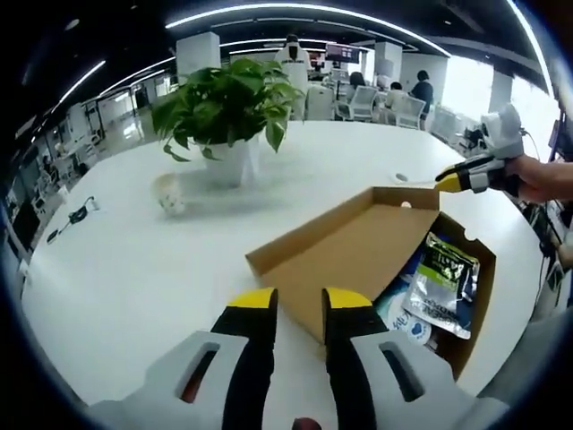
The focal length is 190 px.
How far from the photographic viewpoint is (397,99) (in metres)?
2.420

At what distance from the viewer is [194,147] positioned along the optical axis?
69.1 cm

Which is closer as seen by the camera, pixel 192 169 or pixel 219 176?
pixel 219 176

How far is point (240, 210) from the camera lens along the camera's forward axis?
39.7 centimetres

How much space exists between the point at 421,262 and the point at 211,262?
332 millimetres

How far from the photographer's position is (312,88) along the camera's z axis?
263.2cm

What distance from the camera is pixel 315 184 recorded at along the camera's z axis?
476 millimetres

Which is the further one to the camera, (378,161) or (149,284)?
(378,161)

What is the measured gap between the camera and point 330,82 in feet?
9.718

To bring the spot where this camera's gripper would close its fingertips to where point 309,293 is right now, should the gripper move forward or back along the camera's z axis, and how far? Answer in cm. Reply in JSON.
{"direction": "forward", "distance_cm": 8.1}

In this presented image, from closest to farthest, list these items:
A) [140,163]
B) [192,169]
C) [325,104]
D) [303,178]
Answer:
1. [303,178]
2. [192,169]
3. [140,163]
4. [325,104]

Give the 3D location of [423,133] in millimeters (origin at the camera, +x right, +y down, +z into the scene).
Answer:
(853, -497, 984)

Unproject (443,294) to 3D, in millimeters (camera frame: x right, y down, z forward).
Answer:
(195, 114, 173)

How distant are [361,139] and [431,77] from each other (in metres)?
5.740

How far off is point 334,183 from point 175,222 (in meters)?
0.399

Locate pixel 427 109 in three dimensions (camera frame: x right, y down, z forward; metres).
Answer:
(2.451, -1.809, 2.528)

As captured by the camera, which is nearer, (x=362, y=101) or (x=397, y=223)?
(x=397, y=223)

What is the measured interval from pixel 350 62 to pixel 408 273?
365.1 centimetres

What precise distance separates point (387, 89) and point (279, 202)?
3.844 metres

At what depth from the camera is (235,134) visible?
35.8 cm

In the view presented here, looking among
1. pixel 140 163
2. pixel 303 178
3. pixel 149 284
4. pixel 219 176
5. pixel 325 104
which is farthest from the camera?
pixel 325 104

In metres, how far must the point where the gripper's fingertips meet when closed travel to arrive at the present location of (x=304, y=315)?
0.077

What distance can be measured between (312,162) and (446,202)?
42.9 centimetres

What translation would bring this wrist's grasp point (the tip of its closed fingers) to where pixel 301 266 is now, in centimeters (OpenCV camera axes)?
(1.2, 3.3, 13.7)

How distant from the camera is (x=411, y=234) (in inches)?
9.54

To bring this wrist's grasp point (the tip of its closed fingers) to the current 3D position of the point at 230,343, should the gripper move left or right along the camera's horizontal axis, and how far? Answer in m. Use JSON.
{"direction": "left", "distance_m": 0.022}

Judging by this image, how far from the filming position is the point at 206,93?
0.948 ft
